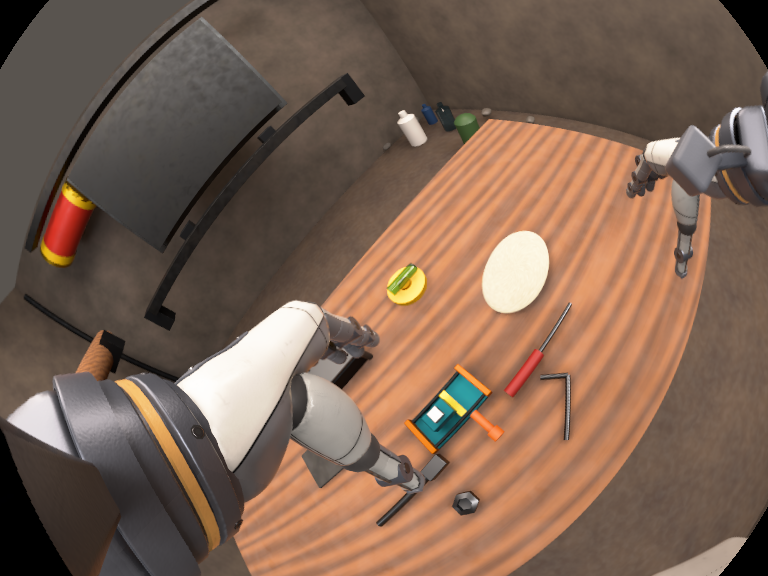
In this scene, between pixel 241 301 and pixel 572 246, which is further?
pixel 241 301

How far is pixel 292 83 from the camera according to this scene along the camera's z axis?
6.113 feet

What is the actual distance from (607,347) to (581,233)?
0.25 m

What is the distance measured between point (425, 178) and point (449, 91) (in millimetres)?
1307

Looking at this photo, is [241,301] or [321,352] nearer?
[321,352]

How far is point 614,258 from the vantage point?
0.39m

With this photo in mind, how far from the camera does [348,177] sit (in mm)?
2701

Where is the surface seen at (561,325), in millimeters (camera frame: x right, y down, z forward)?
(322, 68, 406)

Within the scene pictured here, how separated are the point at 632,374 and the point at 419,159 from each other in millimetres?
2476

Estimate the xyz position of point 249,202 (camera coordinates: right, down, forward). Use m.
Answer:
(-1.275, -0.810, 2.217)

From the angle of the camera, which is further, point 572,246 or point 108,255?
point 108,255

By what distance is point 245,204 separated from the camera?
7.224 feet

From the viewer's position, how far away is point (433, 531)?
331mm

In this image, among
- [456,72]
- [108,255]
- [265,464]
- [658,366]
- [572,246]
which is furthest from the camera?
[456,72]

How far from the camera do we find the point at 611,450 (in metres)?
0.26

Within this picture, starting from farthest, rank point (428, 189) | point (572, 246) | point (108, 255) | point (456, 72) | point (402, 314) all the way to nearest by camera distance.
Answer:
point (456, 72), point (108, 255), point (428, 189), point (402, 314), point (572, 246)

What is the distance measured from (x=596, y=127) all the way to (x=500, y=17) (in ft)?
3.85

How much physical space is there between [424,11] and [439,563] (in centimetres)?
325.5

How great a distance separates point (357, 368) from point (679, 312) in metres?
0.69

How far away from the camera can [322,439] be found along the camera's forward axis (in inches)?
3.45

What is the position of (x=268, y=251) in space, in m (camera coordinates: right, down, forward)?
(-1.194, -0.377, 2.562)

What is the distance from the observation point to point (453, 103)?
2475 millimetres

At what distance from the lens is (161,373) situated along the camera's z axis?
2.21 m
